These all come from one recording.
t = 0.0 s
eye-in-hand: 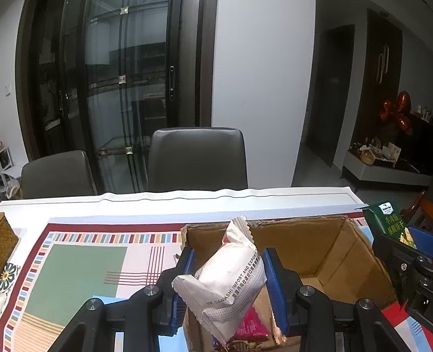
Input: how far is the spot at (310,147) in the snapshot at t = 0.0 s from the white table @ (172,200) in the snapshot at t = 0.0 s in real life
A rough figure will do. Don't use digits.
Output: one hundred twenty-six inches
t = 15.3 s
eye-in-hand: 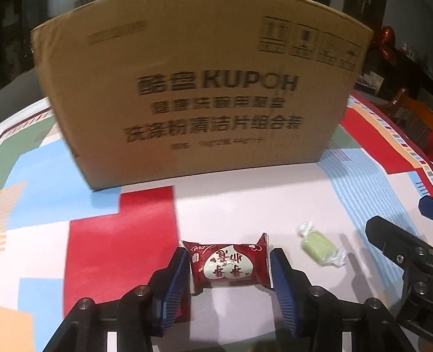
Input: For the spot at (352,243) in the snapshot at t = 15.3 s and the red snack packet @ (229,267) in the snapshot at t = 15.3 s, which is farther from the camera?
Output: the spot at (352,243) in the snapshot at t = 15.3 s
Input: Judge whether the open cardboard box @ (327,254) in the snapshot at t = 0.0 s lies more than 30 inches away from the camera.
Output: no
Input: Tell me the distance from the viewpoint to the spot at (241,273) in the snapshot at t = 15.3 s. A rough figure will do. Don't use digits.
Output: four inches
